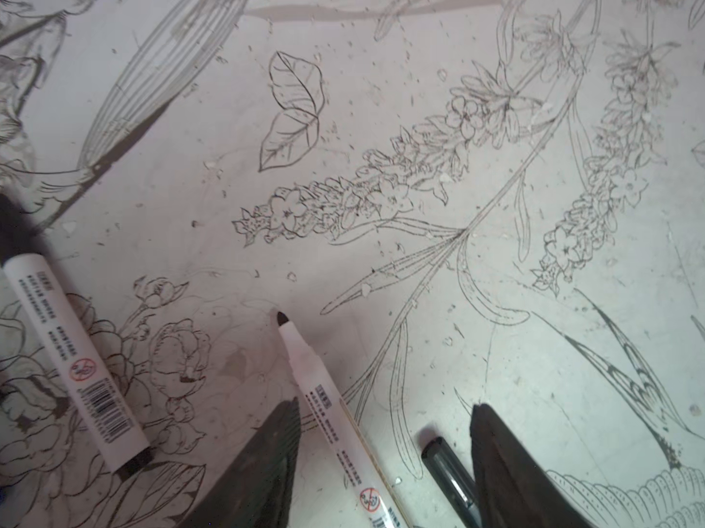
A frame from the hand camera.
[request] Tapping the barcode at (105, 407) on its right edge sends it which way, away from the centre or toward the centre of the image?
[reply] Away from the centre
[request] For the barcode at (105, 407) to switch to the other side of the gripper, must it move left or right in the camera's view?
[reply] Right
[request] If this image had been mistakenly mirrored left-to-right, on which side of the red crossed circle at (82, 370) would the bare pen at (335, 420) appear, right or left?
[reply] Left
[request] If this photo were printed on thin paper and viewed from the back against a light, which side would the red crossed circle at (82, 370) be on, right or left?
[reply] Right
